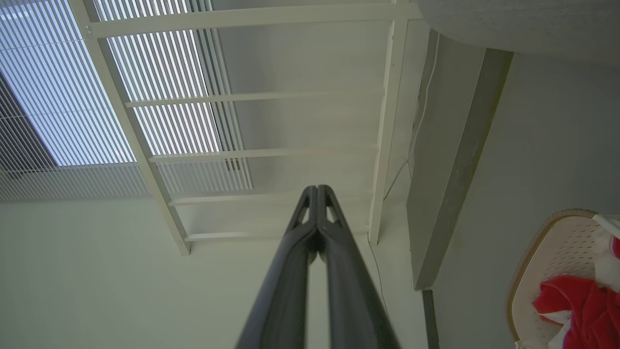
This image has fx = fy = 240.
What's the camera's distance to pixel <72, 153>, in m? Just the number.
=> 1.095
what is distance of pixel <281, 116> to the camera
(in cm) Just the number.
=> 100.6
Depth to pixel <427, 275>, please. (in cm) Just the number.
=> 96.1
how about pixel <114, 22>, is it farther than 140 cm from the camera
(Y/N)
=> N
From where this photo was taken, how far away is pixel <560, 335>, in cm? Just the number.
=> 35.8
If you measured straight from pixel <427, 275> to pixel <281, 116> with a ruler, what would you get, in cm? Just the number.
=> 89.0
